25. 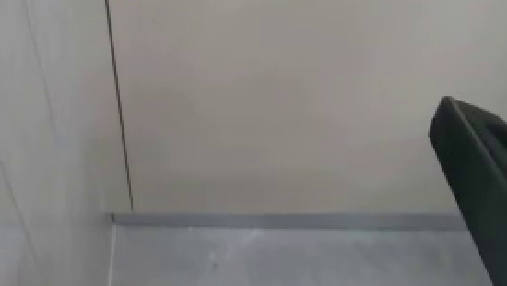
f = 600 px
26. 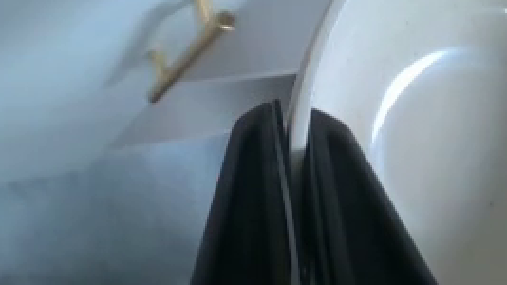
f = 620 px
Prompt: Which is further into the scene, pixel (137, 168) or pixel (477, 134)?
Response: pixel (137, 168)

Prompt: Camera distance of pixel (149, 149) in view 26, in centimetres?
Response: 101

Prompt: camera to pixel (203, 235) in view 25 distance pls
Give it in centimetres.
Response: 81

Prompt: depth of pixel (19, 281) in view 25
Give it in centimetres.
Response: 35

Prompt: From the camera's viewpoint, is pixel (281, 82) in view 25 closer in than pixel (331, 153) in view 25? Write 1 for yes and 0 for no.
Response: 1

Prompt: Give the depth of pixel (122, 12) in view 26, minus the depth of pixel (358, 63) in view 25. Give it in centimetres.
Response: -26

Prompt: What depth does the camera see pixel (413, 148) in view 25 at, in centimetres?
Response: 66

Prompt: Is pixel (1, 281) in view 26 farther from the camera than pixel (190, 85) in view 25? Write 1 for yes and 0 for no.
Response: 1

